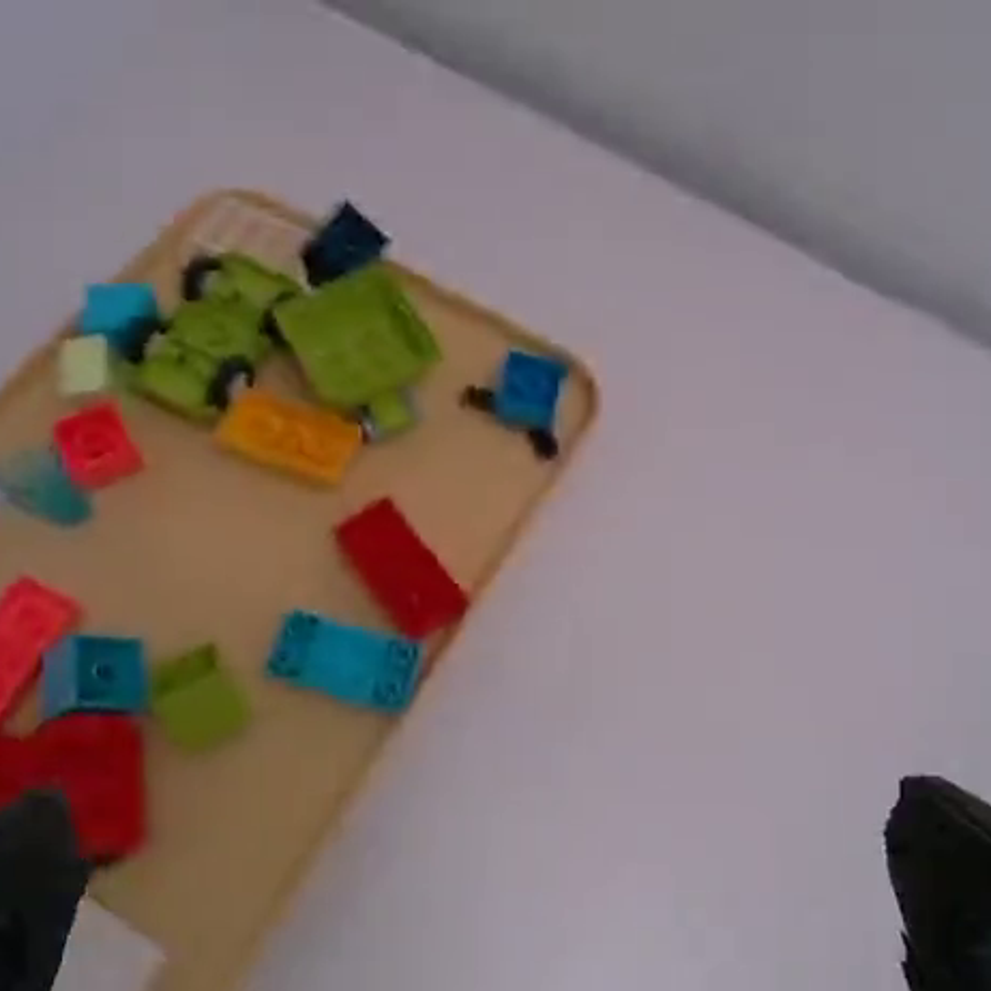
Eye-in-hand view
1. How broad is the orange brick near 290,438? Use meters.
0.037 meters
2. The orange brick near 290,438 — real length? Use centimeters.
6.7 centimeters
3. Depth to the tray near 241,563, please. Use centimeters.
40.5 centimeters
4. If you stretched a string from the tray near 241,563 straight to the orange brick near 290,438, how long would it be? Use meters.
0.066 meters
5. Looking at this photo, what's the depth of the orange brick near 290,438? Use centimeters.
41.5 centimeters
